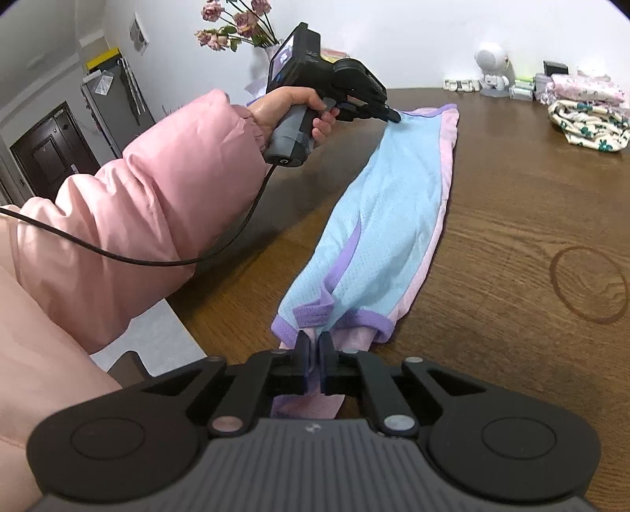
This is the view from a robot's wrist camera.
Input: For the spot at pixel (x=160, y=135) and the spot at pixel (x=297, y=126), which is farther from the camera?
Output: spot at pixel (x=297, y=126)
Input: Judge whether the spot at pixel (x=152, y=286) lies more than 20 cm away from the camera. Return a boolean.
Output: true
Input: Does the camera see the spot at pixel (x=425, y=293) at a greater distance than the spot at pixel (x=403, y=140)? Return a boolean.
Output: false
